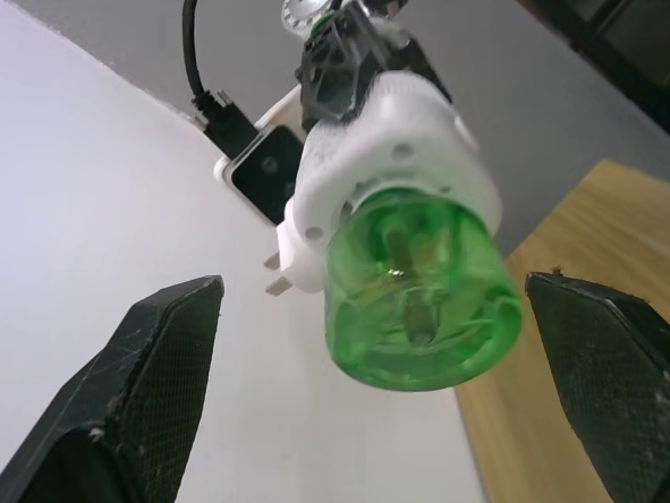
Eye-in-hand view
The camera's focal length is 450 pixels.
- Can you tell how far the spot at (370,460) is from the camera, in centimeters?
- 32.5 cm
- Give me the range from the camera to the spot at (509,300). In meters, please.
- 0.100 m
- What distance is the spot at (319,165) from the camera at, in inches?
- 4.8 in
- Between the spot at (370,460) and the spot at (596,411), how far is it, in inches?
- 10.9 in
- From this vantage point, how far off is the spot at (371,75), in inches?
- 5.3 in
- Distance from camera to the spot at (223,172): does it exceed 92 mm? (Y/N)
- Y
